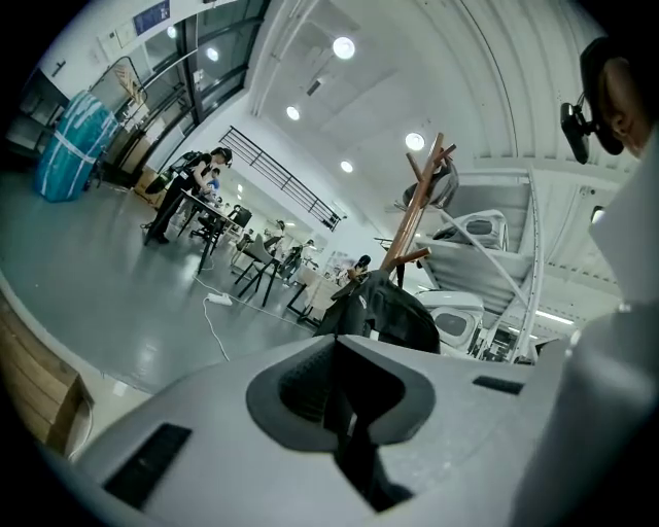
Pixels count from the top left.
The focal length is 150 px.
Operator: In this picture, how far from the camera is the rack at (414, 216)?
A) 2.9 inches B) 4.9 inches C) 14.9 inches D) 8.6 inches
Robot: C)
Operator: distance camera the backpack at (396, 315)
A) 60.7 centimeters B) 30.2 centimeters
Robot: B)
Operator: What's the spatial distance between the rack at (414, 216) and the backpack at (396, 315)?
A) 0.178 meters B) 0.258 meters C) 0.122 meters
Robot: B)
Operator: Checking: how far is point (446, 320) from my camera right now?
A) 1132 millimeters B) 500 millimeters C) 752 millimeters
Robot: B)
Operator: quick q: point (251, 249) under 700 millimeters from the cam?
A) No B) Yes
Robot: A)
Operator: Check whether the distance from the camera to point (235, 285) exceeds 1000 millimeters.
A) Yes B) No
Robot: A)
